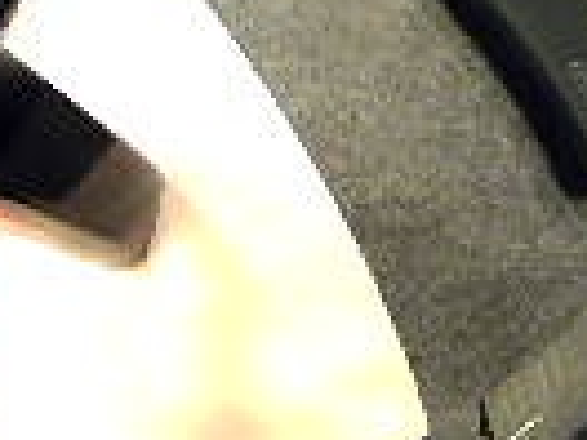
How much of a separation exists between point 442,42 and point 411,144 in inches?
2.12

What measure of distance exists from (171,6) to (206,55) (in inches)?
2.06

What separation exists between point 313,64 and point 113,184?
107 millimetres

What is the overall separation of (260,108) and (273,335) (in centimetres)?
9.5

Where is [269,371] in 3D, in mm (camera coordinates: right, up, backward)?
(-6, -56, -121)

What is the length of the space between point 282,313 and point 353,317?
0.084ft

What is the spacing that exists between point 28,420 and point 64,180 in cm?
14.0

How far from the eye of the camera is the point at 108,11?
0.183 metres

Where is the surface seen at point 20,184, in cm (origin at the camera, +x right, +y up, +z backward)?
(-7.4, 0.9, -7.1)

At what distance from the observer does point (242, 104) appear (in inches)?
5.82

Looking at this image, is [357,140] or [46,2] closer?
[357,140]

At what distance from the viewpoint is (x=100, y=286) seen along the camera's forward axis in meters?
0.137

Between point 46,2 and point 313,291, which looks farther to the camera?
point 46,2

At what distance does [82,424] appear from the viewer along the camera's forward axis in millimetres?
121

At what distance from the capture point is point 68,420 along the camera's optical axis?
12.1cm

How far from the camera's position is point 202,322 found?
0.422 feet

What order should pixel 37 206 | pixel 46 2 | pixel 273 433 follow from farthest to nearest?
pixel 46 2 → pixel 273 433 → pixel 37 206

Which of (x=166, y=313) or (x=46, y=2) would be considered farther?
(x=46, y=2)

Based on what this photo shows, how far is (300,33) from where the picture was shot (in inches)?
6.27

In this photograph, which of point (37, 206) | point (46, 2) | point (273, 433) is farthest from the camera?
point (46, 2)

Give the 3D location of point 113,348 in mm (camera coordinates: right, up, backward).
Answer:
(-75, -60, -129)

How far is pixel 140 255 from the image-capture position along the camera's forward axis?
0.131 metres

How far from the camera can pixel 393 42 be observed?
148mm
